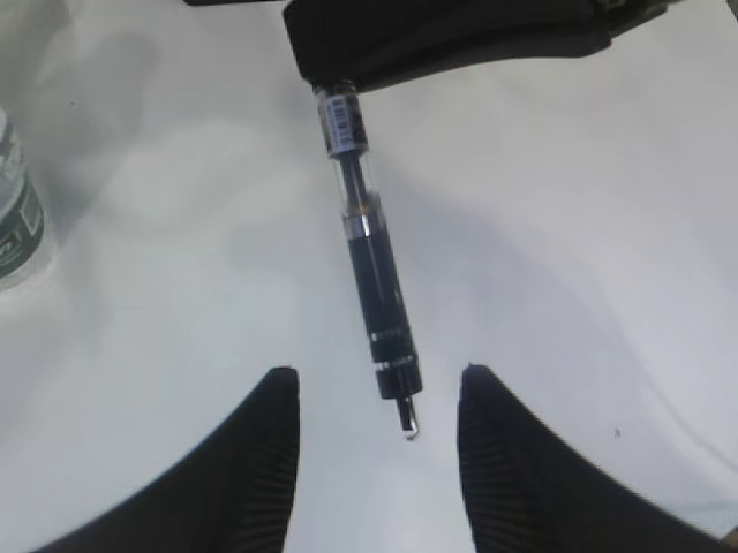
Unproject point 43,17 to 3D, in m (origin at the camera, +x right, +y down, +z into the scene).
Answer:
(-0.195, -0.144, 0.342)

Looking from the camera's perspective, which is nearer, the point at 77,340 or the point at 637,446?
the point at 77,340

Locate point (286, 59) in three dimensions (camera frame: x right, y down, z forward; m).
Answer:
(-0.058, -0.138, 0.396)

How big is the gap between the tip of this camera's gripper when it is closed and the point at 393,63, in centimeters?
7.5

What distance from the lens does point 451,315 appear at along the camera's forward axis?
37.8cm

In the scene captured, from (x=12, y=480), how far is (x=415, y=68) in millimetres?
266

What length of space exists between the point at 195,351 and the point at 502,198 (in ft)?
0.808

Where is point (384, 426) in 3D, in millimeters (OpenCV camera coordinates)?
(9, 100, 337)

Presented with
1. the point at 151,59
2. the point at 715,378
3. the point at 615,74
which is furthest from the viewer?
the point at 615,74

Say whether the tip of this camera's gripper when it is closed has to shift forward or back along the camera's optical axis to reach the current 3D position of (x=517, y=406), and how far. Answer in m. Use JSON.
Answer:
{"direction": "back", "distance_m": 0.022}

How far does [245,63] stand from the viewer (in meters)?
0.383

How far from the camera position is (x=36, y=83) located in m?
0.328

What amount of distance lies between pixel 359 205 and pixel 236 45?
0.982ft

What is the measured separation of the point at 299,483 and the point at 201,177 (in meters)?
0.186

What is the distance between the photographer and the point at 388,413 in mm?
341

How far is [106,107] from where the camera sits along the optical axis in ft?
1.110

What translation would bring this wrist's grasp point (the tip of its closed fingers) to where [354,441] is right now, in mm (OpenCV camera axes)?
(-11, 74, 207)

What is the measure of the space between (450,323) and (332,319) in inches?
3.21

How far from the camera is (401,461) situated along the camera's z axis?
0.334m

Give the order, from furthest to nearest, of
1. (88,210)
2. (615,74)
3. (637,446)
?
(615,74) > (637,446) > (88,210)

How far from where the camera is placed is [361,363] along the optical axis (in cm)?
34.5

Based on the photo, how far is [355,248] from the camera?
13.2cm

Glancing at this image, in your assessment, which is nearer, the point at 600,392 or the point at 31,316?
the point at 31,316

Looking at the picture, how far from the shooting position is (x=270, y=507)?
9.2 cm

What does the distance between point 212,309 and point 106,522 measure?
0.262m

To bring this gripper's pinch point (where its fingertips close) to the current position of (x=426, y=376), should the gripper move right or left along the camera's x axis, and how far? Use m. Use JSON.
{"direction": "right", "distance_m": 0.033}
